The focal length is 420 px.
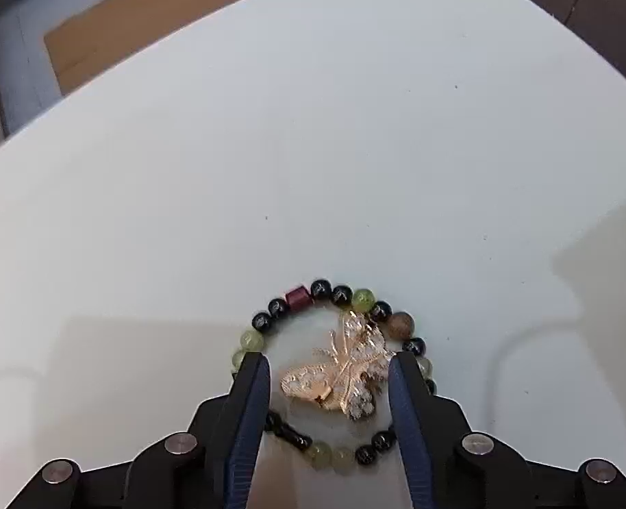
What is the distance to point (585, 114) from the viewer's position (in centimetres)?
17.0

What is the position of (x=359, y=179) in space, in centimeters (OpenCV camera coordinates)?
(1.8, -2.9, 16.1)

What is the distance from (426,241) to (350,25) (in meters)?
0.12

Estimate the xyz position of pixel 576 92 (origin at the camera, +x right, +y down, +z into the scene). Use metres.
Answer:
(0.135, -0.084, 0.175)

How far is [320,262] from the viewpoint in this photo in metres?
0.15

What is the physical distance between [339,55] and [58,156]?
14.5 cm

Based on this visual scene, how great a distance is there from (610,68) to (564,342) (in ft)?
0.55

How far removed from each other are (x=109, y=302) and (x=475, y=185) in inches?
5.91

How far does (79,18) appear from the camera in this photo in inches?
35.86

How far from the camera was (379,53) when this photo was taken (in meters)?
0.19

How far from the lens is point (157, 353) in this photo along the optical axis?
13.9cm

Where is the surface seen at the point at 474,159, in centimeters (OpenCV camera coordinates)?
(6.7, -4.0, 16.3)

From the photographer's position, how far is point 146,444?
5.00 inches

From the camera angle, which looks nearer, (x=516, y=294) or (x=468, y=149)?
(x=516, y=294)

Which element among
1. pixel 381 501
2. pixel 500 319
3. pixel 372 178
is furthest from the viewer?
pixel 372 178

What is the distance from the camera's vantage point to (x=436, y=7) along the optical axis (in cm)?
20.0

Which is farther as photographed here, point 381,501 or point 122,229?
point 122,229

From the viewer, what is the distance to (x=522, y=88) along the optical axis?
0.18 meters

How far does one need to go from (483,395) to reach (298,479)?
68 millimetres

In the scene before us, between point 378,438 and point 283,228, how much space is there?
0.266ft

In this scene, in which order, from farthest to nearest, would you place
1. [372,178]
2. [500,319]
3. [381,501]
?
[372,178], [500,319], [381,501]

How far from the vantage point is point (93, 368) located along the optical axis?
13.7 centimetres
